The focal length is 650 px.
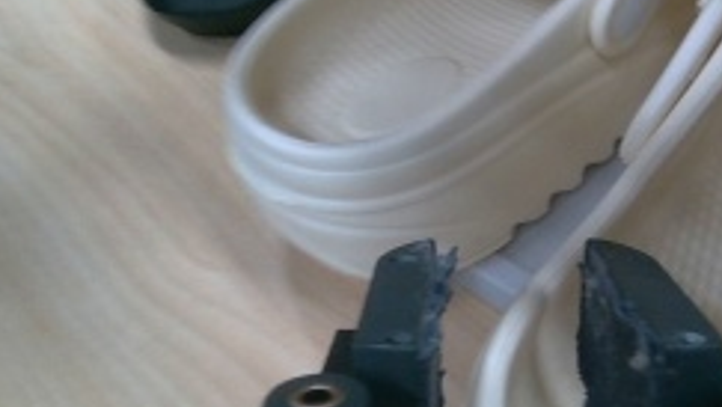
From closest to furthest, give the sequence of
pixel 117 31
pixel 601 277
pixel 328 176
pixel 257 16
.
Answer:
pixel 601 277, pixel 328 176, pixel 257 16, pixel 117 31

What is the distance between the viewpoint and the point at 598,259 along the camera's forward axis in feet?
0.309

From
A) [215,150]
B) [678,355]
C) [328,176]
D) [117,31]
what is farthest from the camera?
[117,31]

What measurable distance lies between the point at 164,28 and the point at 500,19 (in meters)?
0.175

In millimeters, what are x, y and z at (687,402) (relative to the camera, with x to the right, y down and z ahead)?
(37, 23, 67)

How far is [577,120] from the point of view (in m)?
0.167

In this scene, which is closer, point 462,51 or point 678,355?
point 678,355

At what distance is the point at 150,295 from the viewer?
22.0 cm

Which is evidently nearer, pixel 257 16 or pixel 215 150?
pixel 215 150

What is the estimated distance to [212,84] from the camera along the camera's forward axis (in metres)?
0.284

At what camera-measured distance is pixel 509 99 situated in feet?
0.503

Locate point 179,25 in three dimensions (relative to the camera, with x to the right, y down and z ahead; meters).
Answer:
(-0.076, -0.076, 0.299)

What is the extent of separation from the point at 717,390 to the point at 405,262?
0.047 metres

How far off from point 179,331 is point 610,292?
0.155 metres

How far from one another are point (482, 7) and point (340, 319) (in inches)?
4.19

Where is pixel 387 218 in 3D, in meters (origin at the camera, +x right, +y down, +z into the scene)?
(0.007, 0.004, 0.159)

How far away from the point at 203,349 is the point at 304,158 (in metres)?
0.081

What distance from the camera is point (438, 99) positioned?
18.7cm

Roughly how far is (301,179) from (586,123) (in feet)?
0.253

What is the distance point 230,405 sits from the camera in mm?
187

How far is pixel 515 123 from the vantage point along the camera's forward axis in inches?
6.18

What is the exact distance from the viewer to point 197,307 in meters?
0.212

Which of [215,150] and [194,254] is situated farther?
[215,150]
